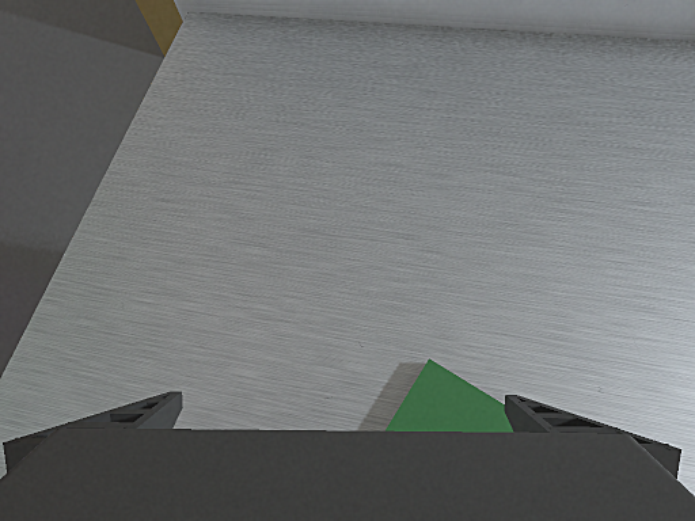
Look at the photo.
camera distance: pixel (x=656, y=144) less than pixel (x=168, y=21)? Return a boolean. true
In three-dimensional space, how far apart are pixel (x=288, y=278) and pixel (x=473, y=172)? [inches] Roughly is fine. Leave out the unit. 5
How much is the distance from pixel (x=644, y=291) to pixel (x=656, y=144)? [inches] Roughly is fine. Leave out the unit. 4
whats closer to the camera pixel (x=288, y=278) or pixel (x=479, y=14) pixel (x=288, y=278)
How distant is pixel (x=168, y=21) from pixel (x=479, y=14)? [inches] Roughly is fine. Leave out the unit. 44
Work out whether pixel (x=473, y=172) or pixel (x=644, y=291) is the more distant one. pixel (x=473, y=172)
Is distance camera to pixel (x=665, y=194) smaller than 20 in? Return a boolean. true
